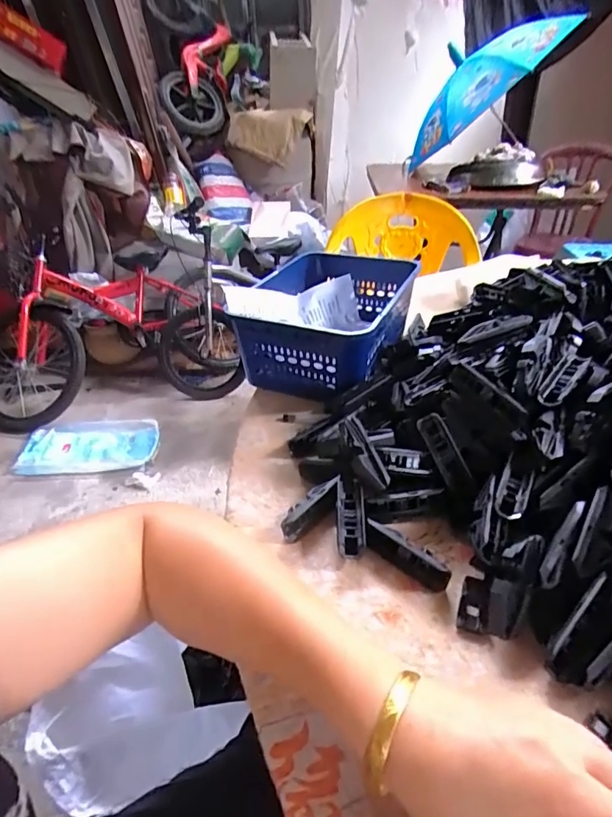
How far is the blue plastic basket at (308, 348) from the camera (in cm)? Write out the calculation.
Opposite edges: (229, 318), (406, 318)
Actual size ≈ 22.8 cm
Size in the image = 406 − 229 = 177 px
Focal length ≈ 460 px
Depth = focal length × actual size ÷ size in the image = 460 × 22.8 ÷ 177 = 59.3 cm
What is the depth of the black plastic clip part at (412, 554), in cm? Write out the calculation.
Opposite edges: (365, 528), (448, 584)
Actual size ≈ 7.6 cm
Size in the image = √((448 − 365)² + (584 − 528)²) = 100 px
Depth = focal length × actual size ÷ size in the image = 460 × 7.6 ÷ 100 = 35.0 cm
